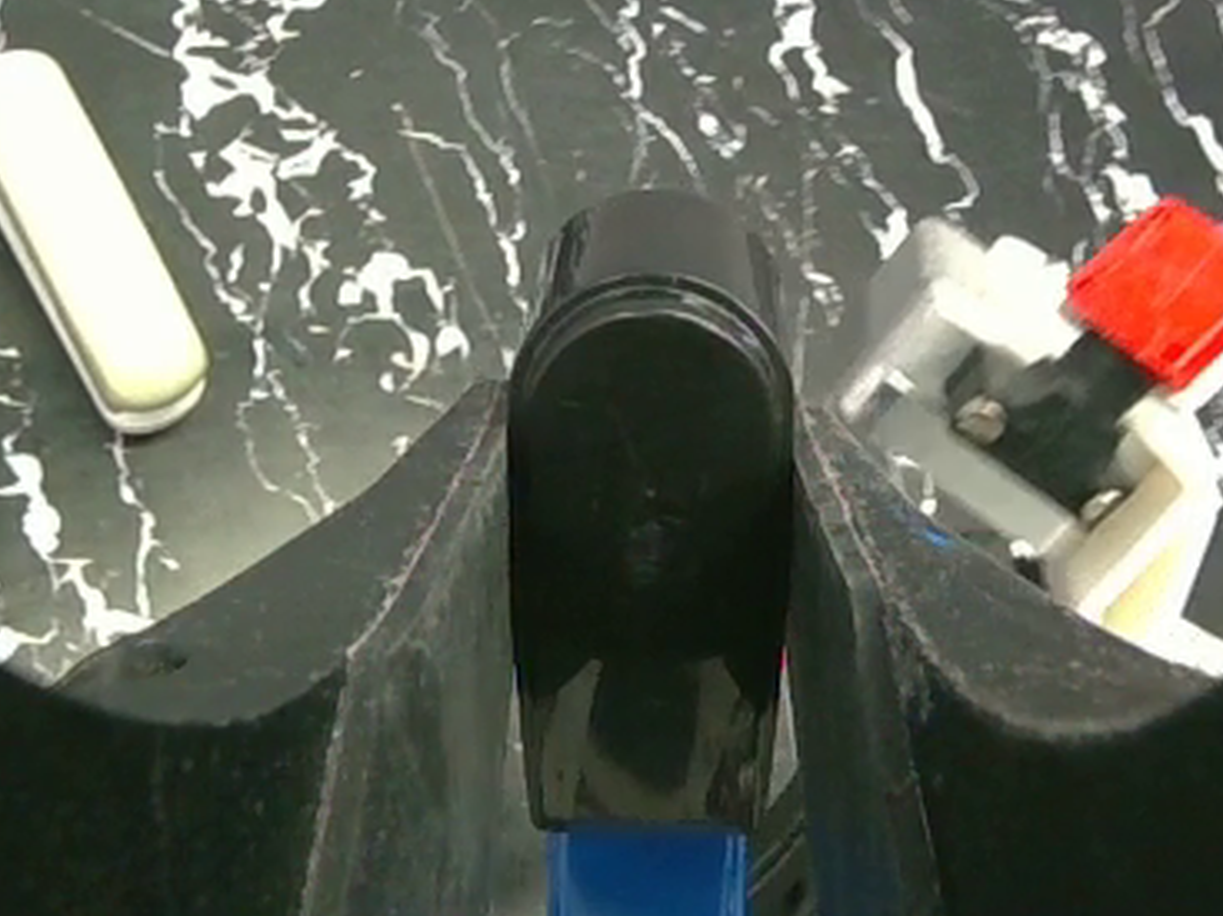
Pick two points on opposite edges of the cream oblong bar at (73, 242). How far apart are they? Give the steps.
Actual span ≈ 3.3 cm
Endpoints: (24, 268), (134, 212)
Span in pixels = √((134 − 24)² + (268 − 212)²) = 123 px
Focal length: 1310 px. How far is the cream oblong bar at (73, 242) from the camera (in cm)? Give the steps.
Distance from the camera = focal length × actual span ÷ span in pixels = 1310 × 3.3 ÷ 123 = 35.1 cm
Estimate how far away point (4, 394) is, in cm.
36.5
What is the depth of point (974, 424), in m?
0.17
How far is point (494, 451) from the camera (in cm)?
12.3
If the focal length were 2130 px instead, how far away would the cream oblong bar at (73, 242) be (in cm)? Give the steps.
Distance from the camera = focal length × actual span ÷ span in pixels = 2130 × 3.3 ÷ 123 = 57.1 cm
